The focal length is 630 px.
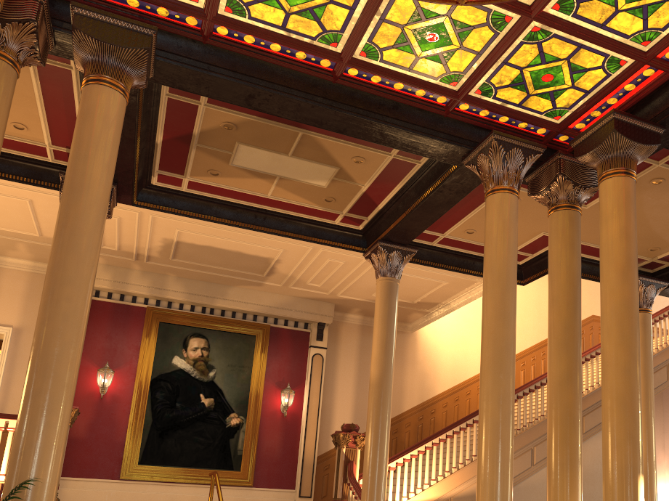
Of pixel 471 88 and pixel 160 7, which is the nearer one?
pixel 160 7

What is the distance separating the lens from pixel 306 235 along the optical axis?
986 centimetres

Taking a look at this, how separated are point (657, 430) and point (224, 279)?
1260 centimetres

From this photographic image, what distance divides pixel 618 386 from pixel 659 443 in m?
13.4

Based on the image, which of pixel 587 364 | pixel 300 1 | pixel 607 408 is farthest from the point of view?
pixel 587 364

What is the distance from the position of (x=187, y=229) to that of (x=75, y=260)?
5.83 m

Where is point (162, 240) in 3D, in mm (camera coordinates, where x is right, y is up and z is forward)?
(-2978, 133, 11471)

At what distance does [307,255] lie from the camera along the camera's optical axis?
38.0 ft

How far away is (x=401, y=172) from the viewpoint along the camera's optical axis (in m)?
8.31

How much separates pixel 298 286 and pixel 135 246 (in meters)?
3.23

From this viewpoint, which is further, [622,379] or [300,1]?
[300,1]

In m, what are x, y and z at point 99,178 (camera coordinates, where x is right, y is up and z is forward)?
(-1.89, 0.55, 5.43)

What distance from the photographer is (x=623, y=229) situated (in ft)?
19.6

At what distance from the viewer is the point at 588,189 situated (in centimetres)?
699

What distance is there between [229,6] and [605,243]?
4.06 m

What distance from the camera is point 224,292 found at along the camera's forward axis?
13408 mm

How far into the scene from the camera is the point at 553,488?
19.3 feet

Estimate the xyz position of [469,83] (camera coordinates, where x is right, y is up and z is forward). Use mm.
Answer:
(1320, 1629, 6485)

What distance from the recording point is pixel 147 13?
20.2 ft

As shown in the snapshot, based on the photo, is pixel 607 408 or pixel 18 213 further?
pixel 18 213

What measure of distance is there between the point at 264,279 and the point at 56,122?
5635 millimetres

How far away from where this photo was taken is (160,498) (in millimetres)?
11975

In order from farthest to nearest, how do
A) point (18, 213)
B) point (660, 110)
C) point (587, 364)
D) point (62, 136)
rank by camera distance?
point (587, 364), point (18, 213), point (62, 136), point (660, 110)
